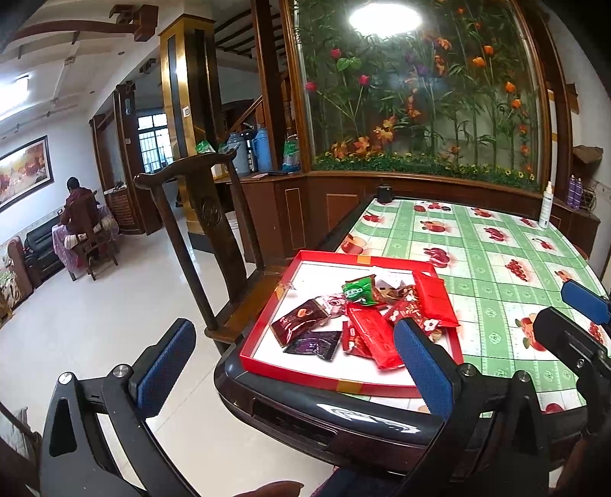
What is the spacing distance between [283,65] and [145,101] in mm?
3408

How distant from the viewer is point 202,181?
680 millimetres

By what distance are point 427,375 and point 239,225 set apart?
6.435 ft

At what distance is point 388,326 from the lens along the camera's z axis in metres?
0.269

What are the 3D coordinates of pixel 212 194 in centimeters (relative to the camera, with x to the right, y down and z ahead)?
(-26.6, -18.3, 72.5)

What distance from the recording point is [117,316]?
60.30 inches

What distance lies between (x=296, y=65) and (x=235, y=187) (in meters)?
1.169

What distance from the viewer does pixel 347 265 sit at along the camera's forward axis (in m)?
0.438

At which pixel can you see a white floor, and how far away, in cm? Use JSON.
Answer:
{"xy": [181, 408], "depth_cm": 86.3}

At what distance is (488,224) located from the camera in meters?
0.560

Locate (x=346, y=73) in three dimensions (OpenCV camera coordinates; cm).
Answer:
(34.8, -117.9, 121.4)

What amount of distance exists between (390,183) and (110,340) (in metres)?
2.295

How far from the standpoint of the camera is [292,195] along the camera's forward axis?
5.499 feet

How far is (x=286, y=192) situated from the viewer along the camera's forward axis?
5.454 feet

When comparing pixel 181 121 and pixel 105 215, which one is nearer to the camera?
pixel 181 121

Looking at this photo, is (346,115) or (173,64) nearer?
(346,115)

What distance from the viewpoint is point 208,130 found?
1945mm

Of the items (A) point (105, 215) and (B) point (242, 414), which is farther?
(A) point (105, 215)
